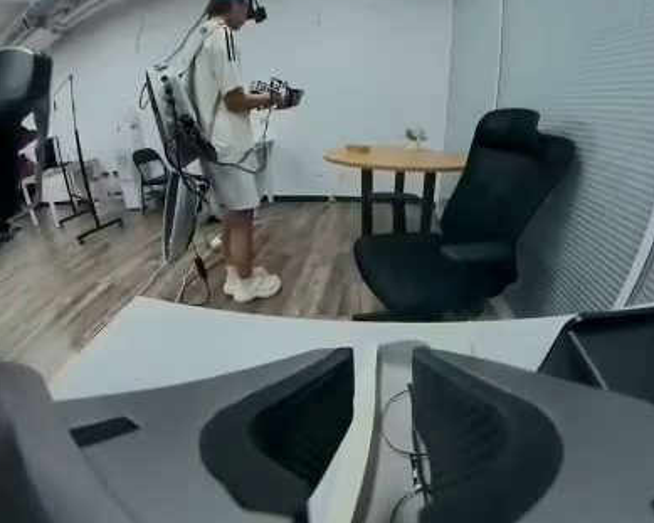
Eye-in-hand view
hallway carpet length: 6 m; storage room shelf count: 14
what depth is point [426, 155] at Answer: 1.45 meters.
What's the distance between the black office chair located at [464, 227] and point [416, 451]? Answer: 1.04 meters.
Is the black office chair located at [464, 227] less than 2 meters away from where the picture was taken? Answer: Yes.
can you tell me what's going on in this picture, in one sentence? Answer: a person in white clothes with a headset and a big backpack-like rig stands in a room with a round table and chairs, seen past a gripper's dark jaws over a white surface.
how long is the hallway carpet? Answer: the hallway carpet is 6 m long.
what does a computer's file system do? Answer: it organizes how files are stored on a drive and keeps track of where to find them.
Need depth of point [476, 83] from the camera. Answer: 1.29 meters.
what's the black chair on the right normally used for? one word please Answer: sitting
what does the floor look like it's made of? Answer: it looks like wood or wood-effect planks.
